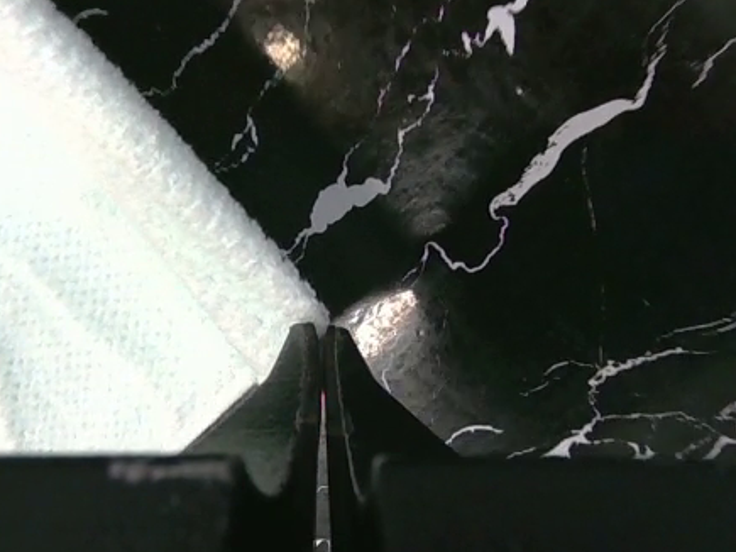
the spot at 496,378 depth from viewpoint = 0.207m.
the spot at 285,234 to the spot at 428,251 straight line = 0.047m.
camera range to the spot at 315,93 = 0.206m.
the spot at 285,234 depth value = 0.216m.
